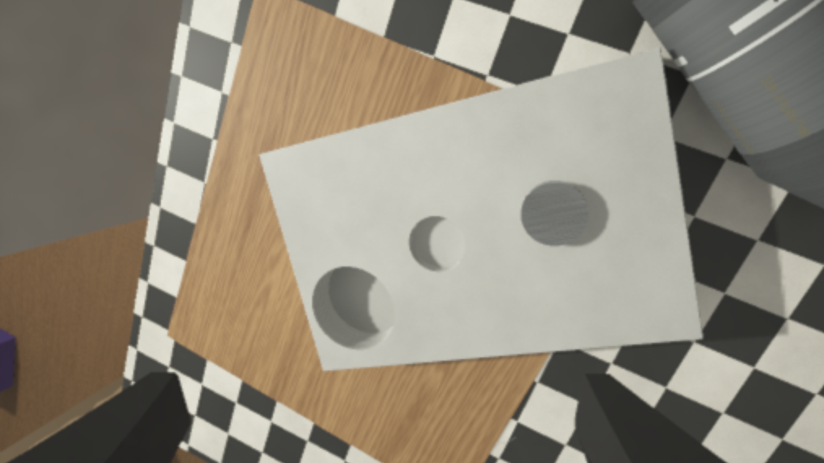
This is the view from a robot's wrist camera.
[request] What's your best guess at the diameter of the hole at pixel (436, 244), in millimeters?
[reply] 31 millimeters
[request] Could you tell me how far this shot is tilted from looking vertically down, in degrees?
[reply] 22°
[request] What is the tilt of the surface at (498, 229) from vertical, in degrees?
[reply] 90°
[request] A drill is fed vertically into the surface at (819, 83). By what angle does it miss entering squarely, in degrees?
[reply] 2°
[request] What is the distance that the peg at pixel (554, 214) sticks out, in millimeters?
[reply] 7 millimeters
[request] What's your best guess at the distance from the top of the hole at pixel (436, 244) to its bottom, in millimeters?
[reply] 8 millimeters
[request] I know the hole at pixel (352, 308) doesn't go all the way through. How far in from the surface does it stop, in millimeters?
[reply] 22 millimeters
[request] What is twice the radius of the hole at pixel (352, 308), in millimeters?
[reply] 52 millimeters
